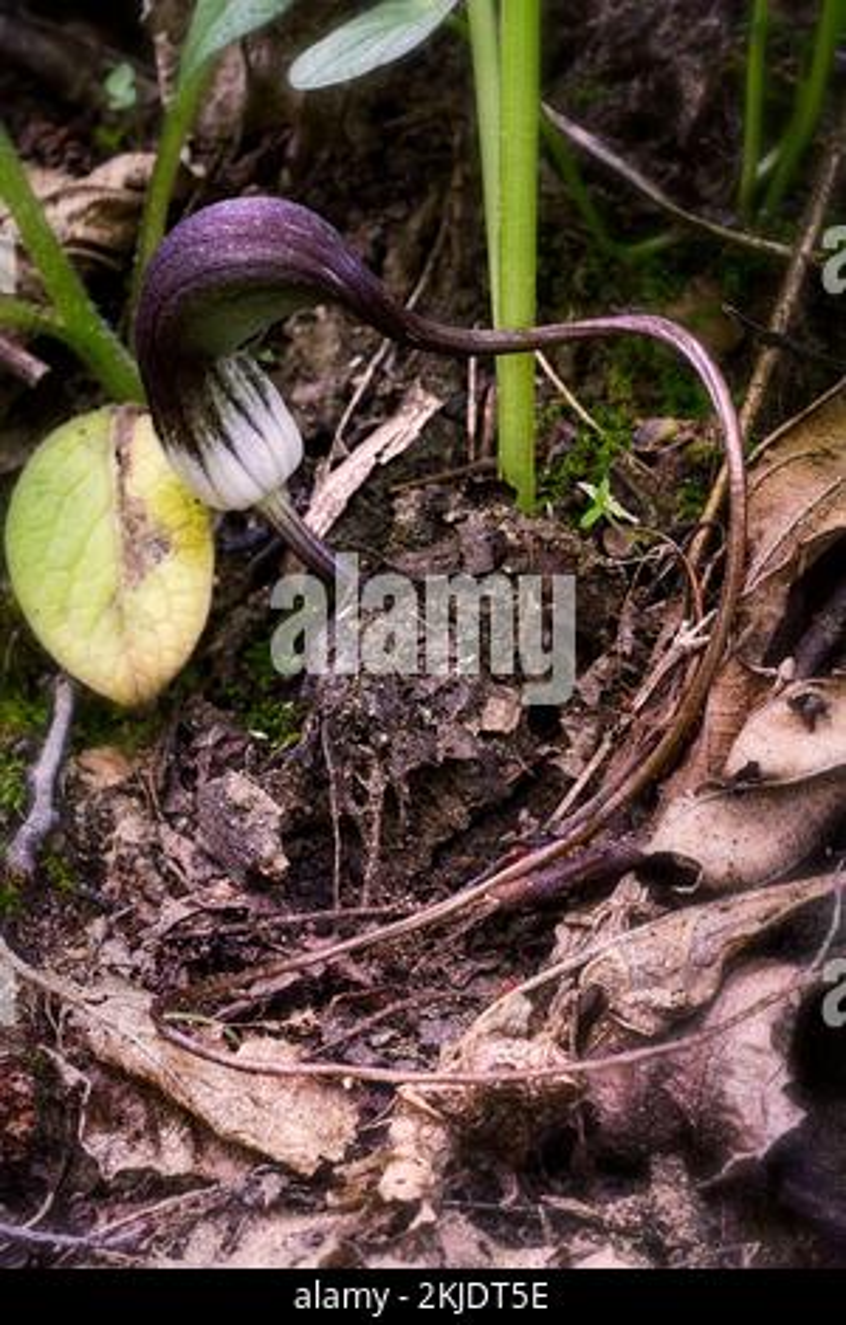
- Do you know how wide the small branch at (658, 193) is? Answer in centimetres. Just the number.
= 0.2
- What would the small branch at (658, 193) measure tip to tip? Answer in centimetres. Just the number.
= 3.5
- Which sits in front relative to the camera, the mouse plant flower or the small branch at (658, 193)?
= mouse plant flower
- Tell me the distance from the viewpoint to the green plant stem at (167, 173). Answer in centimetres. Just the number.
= 30.5
